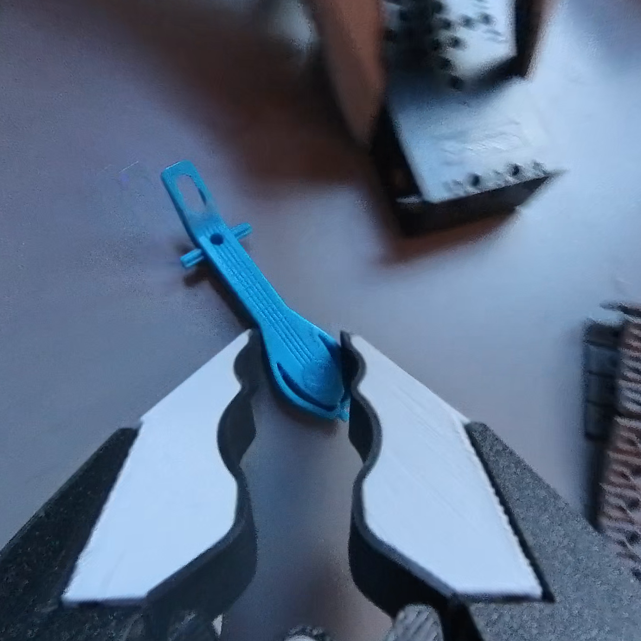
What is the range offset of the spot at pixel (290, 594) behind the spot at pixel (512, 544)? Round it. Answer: ~6 centimeters
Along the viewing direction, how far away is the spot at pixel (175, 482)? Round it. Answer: ~8 centimeters
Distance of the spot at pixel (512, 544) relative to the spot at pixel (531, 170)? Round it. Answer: ~14 centimeters
